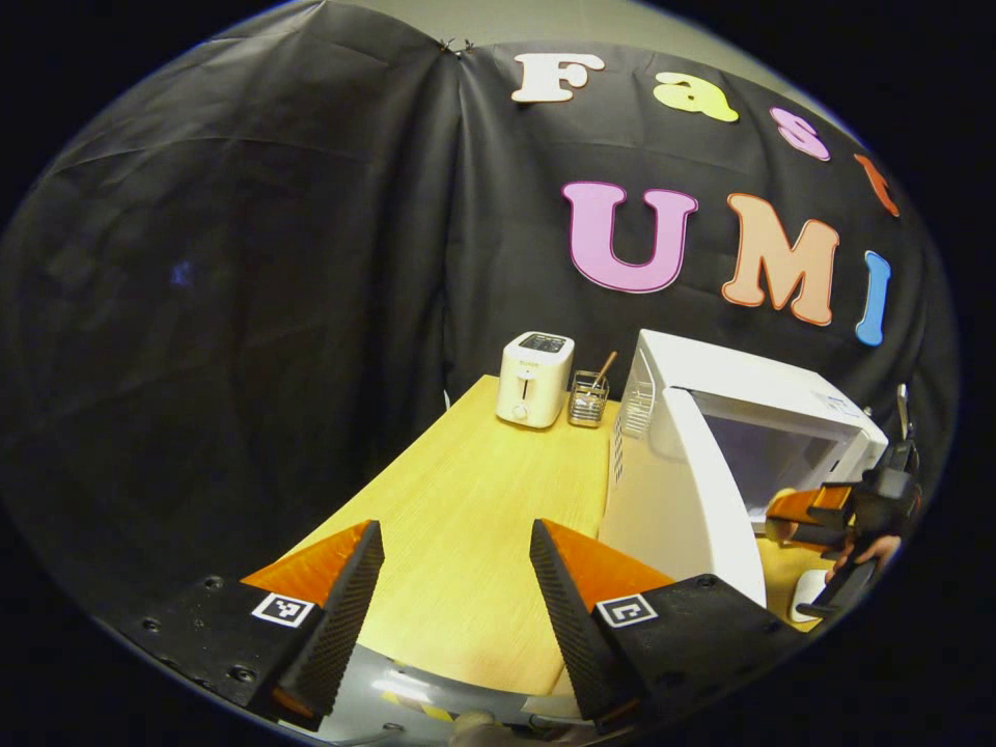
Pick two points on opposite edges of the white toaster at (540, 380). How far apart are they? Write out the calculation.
Physical size ≈ 12.9 cm
Endpoints: (499, 373), (565, 385)
Apparent size = sqrt((565 - 499)^2 + (385 - 373)^2) = 67 px
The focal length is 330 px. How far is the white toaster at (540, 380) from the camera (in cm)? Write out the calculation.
Depth = focal length * physical size / apparent size = 330 * 12.9 / 67 = 63.5 cm
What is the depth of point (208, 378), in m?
0.387
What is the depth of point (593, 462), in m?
0.543
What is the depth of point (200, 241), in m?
0.316
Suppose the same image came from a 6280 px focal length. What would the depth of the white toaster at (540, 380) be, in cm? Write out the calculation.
Depth = focal length * physical size / apparent size = 6280 * 12.9 / 67 = 1209.1 cm
